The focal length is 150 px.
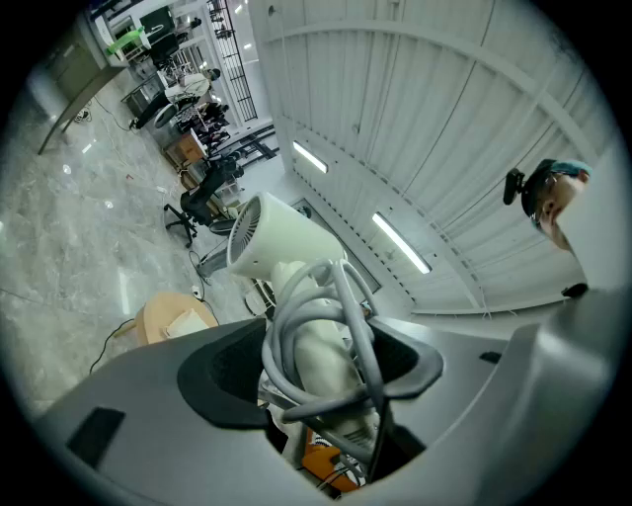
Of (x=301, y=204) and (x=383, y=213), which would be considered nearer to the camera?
(x=383, y=213)

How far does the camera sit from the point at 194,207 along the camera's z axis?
4.814ft

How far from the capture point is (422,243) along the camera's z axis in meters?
2.04

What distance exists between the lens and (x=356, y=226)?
140.06 inches

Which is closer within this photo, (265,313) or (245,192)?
(265,313)

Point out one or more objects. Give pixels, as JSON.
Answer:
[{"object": "grey cord", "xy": [331, 325]}]

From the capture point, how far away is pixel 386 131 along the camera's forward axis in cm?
145.5

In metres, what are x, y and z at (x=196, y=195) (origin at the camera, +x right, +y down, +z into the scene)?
(-1.439, -0.642, 1.483)

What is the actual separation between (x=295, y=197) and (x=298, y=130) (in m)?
1.87

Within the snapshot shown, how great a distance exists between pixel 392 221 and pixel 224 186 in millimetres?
4562

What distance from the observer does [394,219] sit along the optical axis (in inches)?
91.15

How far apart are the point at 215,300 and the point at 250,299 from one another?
762 millimetres

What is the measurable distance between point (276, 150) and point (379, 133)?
5.56m

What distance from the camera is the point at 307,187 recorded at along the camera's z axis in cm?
445.9

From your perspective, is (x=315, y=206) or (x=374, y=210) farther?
(x=315, y=206)

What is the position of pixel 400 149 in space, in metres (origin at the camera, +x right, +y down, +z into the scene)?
(1.045, -1.192, 1.469)

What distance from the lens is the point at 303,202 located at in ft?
14.21

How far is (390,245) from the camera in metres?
2.85
